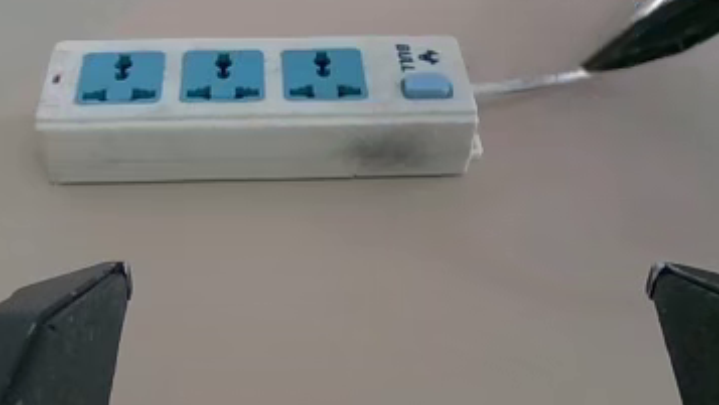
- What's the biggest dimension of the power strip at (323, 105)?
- 17.1 centimeters
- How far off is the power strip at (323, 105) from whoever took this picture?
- 31.5 centimeters
